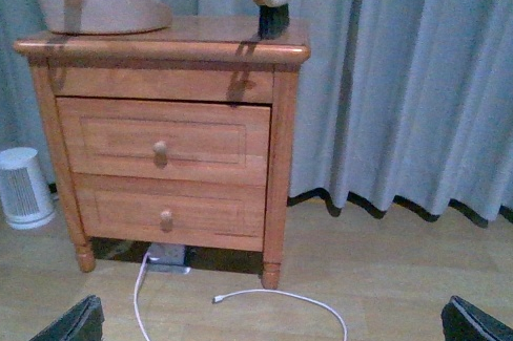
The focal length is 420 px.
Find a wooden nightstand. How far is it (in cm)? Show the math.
Position in the image: (168, 123)
Edge pixels: (46, 132), (291, 155)
Apparent size = √((291 - 46)² + (155 - 132)²) = 246 px
Actual size ≈ 43.7 cm
Depth = focal length × actual size / apparent size = 420 × 43.7 / 246 = 74.6 cm
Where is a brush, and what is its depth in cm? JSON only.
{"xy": [273, 5], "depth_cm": 67.7}
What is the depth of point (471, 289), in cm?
94.0
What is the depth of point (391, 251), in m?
1.05
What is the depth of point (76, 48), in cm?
64.7
